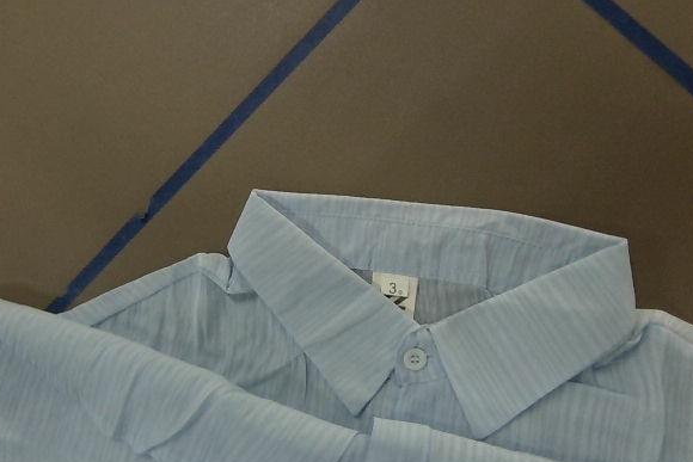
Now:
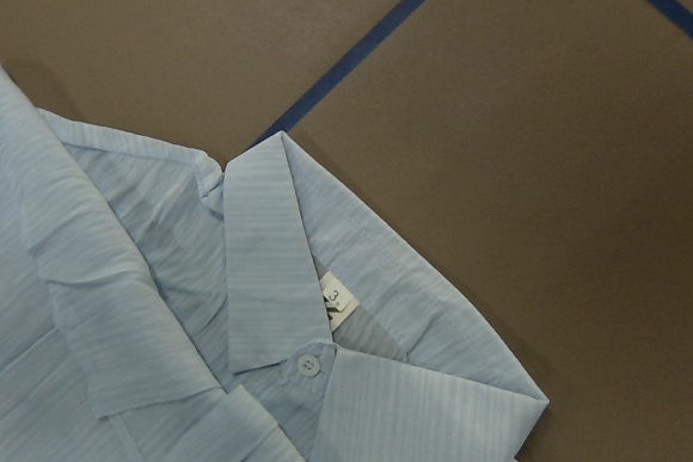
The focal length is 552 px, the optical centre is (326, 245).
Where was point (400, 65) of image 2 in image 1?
[341, 62]
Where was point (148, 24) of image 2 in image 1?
[98, 28]
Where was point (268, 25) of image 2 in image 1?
[213, 26]
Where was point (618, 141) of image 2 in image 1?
[548, 131]
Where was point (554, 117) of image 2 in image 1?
[488, 110]
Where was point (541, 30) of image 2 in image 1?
[475, 24]
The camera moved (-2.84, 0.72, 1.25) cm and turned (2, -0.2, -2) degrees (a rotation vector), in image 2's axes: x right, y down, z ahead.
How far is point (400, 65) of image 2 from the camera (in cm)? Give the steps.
In image 1: (341, 62)
Lens distortion: small
Corrected for the turn = (341, 62) rotated by (-2, 0.2, 2) degrees = (349, 84)
Parallax in x = 349 − 400 = -51 px
Pixels from centre = 349 − 326 = 23 px
Depth = (focal length × move right − pixels from centre × move ahead) / parallax = (552 × (-2.84) − 23 × 1.25) / (-51) = (-1567.68 − 28.75) / (-51) = -1596.43 / (-51) = 31.3 cm
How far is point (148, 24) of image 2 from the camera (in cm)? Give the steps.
In image 1: (98, 28)
Lens distortion: small
Corrected for the turn = (98, 28) rotated by (-2, 0.2, 2) degrees = (110, 43)
Parallax in x = 110 − 148 = -38 px
Pixels from centre = 110 − 326 = -216 px
Depth = (focal length × move right − pixels from centre × move ahead) / parallax = (552 × (-2.84) − (-216) × 1.25) / (-38) = (-1567.68 − (-270)) / (-38) = -1297.68 / (-38) = 34.1 cm
